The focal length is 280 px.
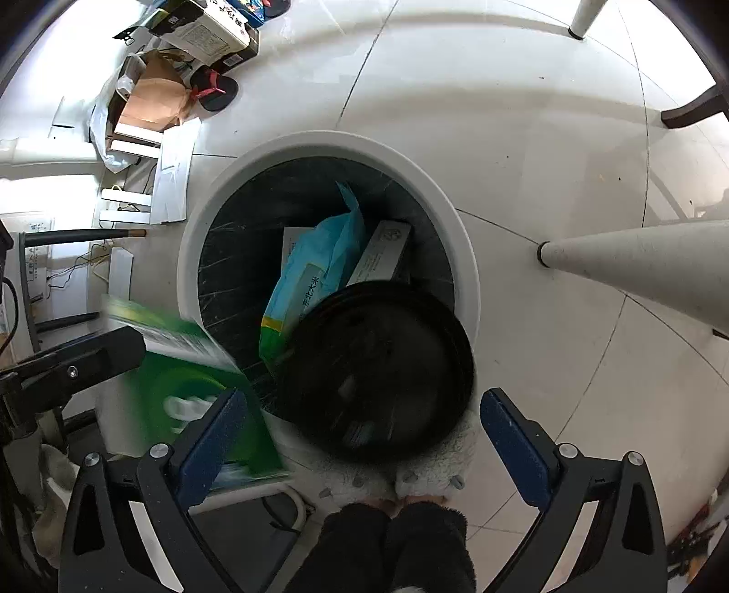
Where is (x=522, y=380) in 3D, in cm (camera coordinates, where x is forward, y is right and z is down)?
(39.9, 26.5, 11.8)

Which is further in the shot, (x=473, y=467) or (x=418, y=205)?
(x=473, y=467)

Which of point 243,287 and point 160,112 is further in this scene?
point 160,112

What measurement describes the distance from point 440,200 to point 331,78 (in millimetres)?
464

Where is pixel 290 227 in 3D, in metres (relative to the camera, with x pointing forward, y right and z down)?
(0.289, -0.078, -0.089)

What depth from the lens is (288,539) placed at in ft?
1.447

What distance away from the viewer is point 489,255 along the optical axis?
0.387 m

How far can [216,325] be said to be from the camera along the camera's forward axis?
0.816 feet

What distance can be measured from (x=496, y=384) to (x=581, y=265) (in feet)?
0.807

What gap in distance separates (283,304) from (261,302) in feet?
0.329

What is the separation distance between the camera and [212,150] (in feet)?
1.587

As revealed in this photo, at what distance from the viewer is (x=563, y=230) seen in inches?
13.58

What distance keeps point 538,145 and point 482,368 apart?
38.2 centimetres

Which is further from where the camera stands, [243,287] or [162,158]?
[162,158]

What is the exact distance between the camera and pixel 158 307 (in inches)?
23.54

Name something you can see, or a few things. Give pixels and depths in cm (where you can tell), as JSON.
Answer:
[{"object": "blurred white-and-green wrapped pack", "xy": [192, 392]}, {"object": "black round dish", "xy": [378, 370]}, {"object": "white round bin", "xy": [192, 256], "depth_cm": 21.5}, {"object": "teal bag", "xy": [319, 269], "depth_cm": 21.8}, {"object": "paper bag", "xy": [151, 101]}]

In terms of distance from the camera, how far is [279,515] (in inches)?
19.93

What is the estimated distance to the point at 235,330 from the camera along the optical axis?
0.268 m
